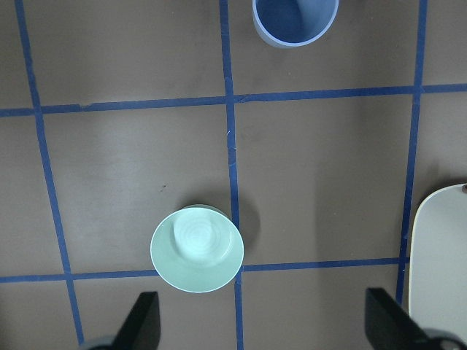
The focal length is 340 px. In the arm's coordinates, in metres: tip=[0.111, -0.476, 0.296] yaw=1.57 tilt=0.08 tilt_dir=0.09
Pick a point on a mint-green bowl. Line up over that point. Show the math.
Mint-green bowl: pixel (197, 244)
Going straight down, the gripper lands at: (242, 177)
Error right in the image ~ -0.065 m
Error up in the image ~ -0.096 m
Image right, in the arm's axes = (cos(yaw), sin(yaw)) = (cos(1.57), sin(1.57)) = (0.001, 1.000)
Image up, in the arm's axes = (-sin(yaw), cos(yaw)) = (-1.000, 0.001)
Move = error right * image right + error up * image up = -0.065 * (0.001, 1.000) + (-0.096) * (-1.000, 0.001) = (0.096, -0.065) m
Target = tip + move = (0.111, -0.476) + (0.096, -0.065) = (0.207, -0.541) m
Distance to move = sqrt(0.096**2 + (-0.065)**2) = 0.116 m
Lined up already (within 0.02 m)? 0.116 >= 0.02, so no
